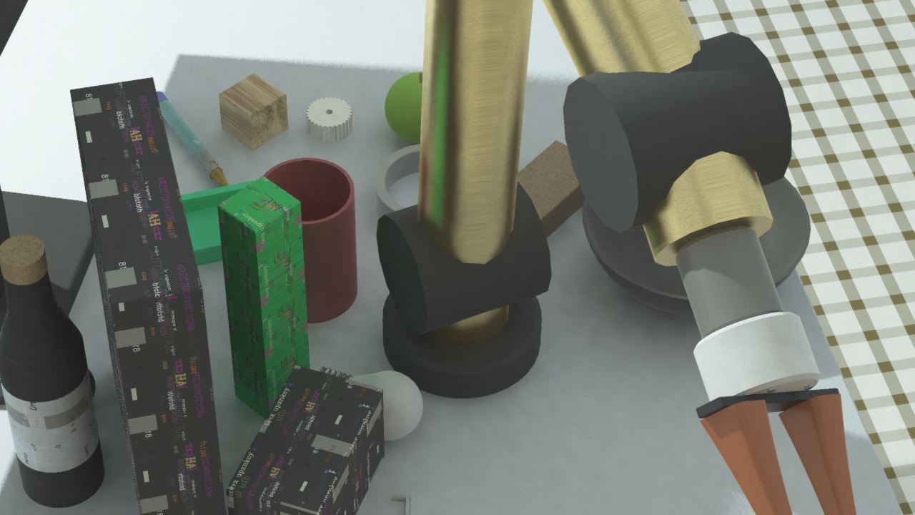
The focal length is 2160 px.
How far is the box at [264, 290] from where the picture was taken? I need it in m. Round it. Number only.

1.5

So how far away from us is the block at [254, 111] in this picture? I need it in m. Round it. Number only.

1.8

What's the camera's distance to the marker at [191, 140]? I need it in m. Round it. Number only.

1.8

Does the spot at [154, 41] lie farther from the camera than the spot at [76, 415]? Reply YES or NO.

YES.

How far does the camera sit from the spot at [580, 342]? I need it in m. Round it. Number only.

1.7

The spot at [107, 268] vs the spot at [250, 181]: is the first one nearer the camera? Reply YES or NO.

YES.

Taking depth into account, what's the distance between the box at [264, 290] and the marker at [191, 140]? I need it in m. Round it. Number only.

0.3

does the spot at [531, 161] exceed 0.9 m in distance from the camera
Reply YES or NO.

YES.

